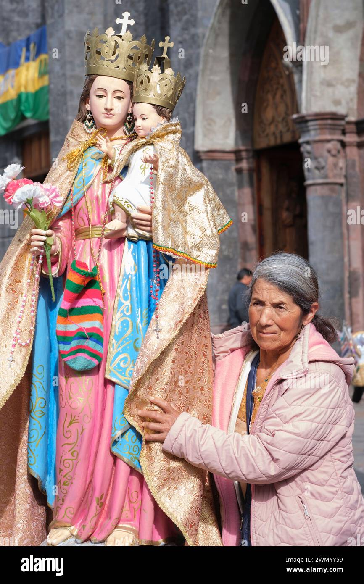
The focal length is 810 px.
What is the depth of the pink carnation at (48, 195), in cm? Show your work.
Endpoints: (44, 183), (44, 207)
True span ~ 9.9 cm
Span in the image = 207 - 183 = 24 px
Depth = focal length * true span / span in the image = 810 * 9.9 / 24 = 334.1 cm
